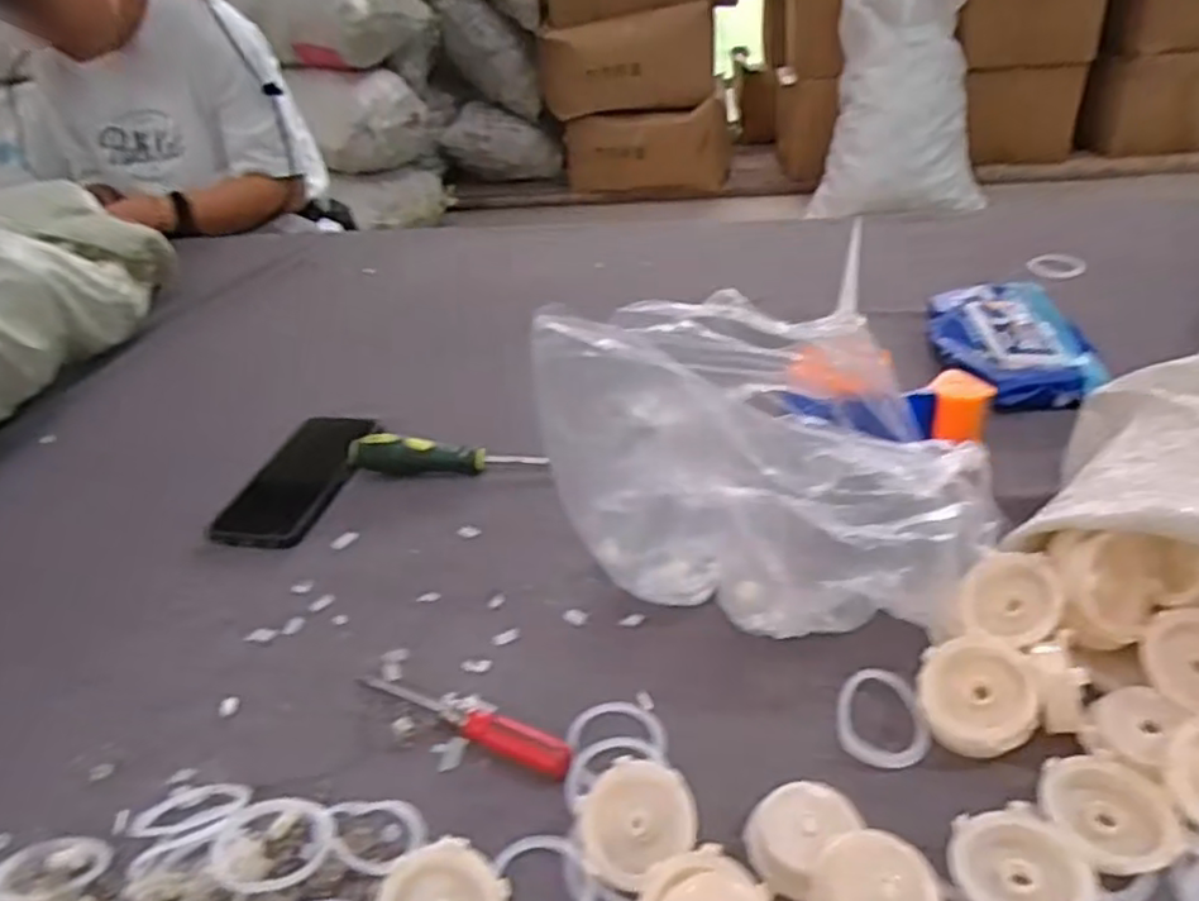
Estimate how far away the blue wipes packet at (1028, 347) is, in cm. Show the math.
Edges: (932, 348), (1095, 349)
Real span parallel to the image plane ≈ 14.5 cm
Span in pixels = sqrt((1095 - 932)^2 + (349 - 348)^2) = 163 px
Focal length ≈ 810 px
Distance = focal length * real span / span in pixels = 810 * 14.5 / 163 = 72.1 cm
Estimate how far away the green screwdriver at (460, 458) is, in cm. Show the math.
Edges: (357, 439), (547, 466)
Real span parallel to the image plane ≈ 15.5 cm
Span in pixels = sqrt((547 - 357)^2 + (466 - 439)^2) = 192 px
Distance = focal length * real span / span in pixels = 810 * 15.5 / 192 = 65.4 cm
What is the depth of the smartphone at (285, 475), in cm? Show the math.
Edges: (360, 418), (240, 547)
Real span parallel to the image plane ≈ 14.3 cm
Span in pixels = sqrt((360 - 240)^2 + (547 - 418)^2) = 176 px
Distance = focal length * real span / span in pixels = 810 * 14.3 / 176 = 65.8 cm
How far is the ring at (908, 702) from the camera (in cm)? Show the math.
Edges: (882, 669), (882, 770)
Real span parallel to the image plane ≈ 5.3 cm
Span in pixels = 770 - 669 = 101 px
Distance = focal length * real span / span in pixels = 810 * 5.3 / 101 = 42.5 cm
